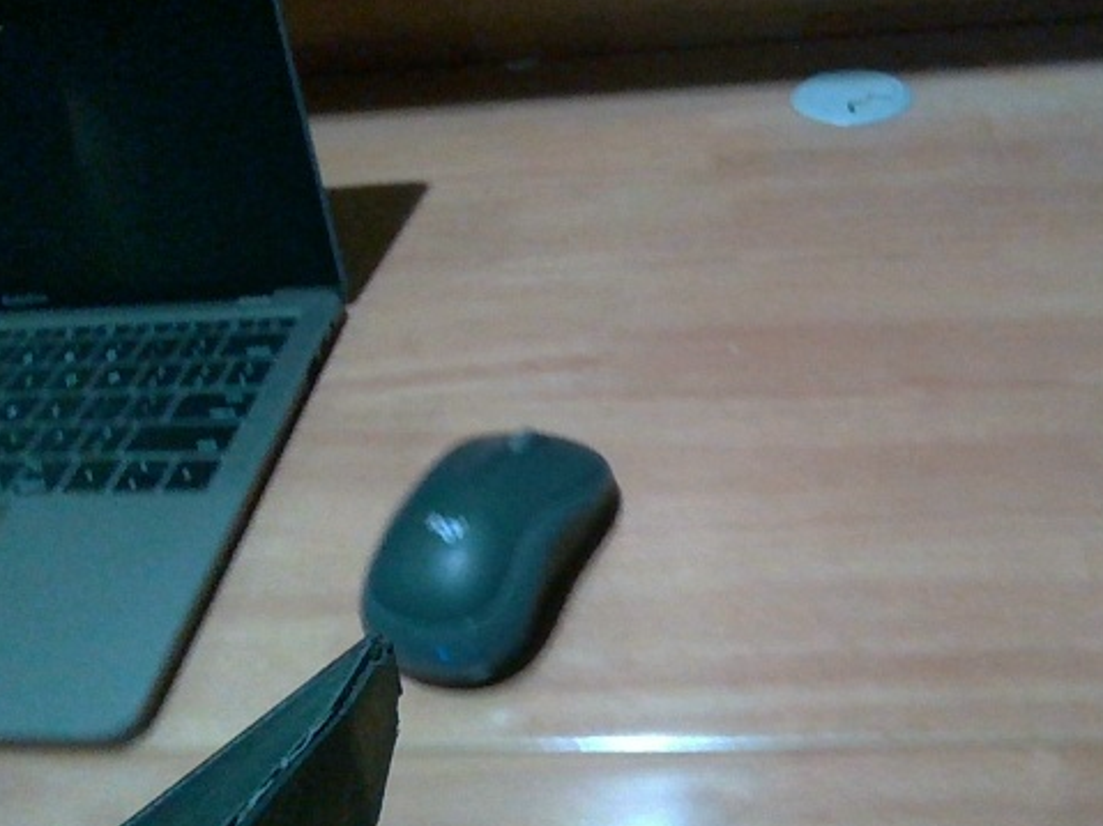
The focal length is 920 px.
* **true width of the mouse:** 2.3 inches.
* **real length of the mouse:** 3.5 inches.
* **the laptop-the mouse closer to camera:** The mouse.
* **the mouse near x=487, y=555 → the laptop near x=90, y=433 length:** 7.7 inches.
